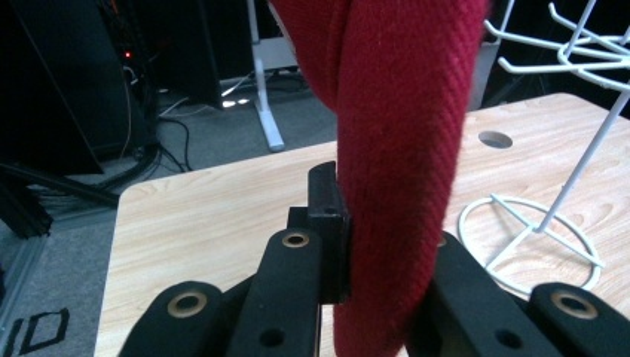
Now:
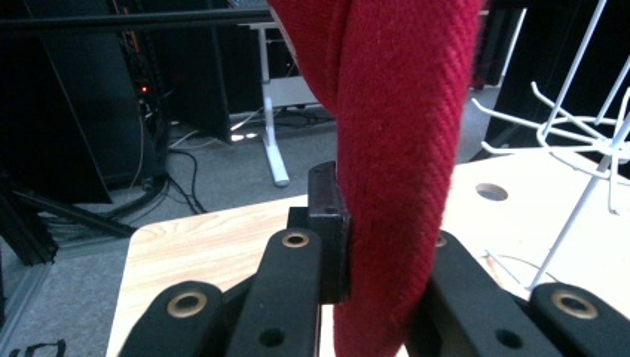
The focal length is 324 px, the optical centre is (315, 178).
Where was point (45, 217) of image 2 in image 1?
[36, 190]
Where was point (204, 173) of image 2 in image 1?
[196, 141]
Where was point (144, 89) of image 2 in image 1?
[128, 55]
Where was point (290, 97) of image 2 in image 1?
[282, 59]
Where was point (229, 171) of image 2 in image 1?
[222, 138]
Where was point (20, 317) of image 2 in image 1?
[20, 288]
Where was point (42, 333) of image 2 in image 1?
[44, 303]
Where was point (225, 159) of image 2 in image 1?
[217, 126]
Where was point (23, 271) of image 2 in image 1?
[18, 244]
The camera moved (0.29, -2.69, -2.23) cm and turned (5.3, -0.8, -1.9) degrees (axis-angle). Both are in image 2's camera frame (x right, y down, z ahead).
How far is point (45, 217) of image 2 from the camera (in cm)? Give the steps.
Match in image 1: (36, 190)
Lens distortion: small
Corrected for the turn = (36, 190) rotated by (-5.3, 0.8, 1.9) degrees = (41, 211)
Disparity in y = 211 - 217 = -6 px, too small to triangulate
Depth: about 115.5 cm
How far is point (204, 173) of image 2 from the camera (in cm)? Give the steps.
Match in image 1: (196, 141)
Lens distortion: small
Corrected for the turn = (196, 141) rotated by (-5.3, 0.8, 1.9) degrees = (203, 167)
Disparity in y = 167 - 173 = -6 px, too small to triangulate
Depth: about 157.0 cm
